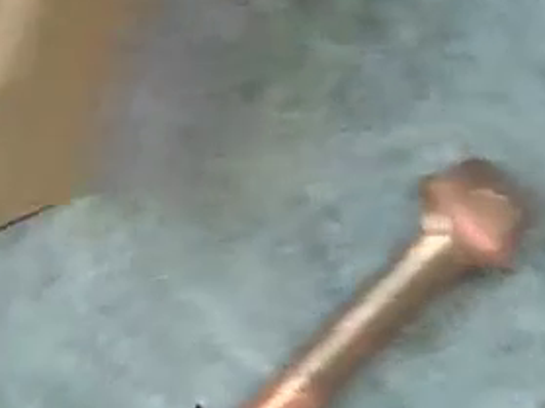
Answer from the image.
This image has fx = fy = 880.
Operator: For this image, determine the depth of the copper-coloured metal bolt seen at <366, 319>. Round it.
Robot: 16 cm
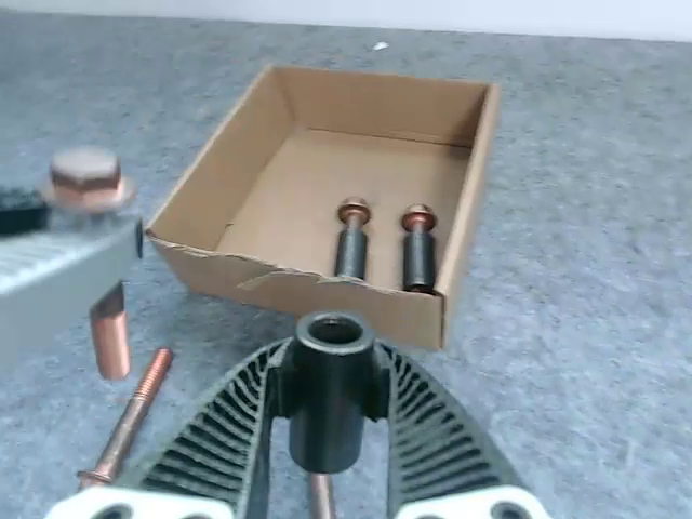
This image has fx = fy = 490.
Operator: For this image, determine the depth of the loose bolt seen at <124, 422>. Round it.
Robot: 23 cm
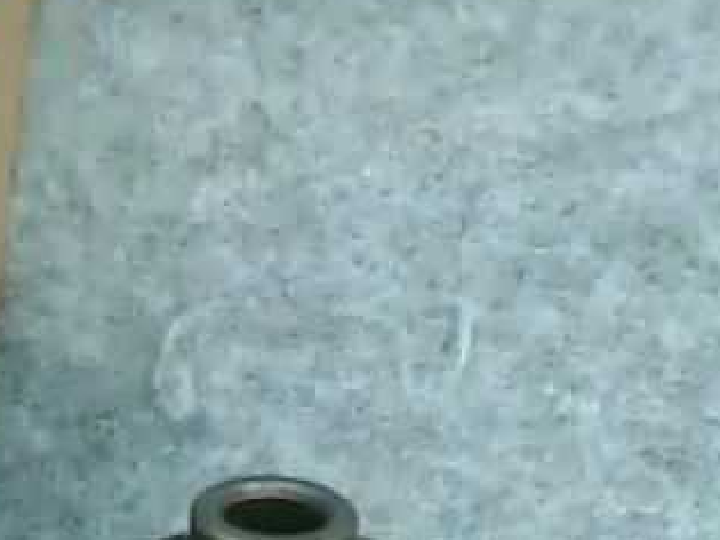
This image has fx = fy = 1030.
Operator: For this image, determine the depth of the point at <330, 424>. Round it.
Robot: 19 cm
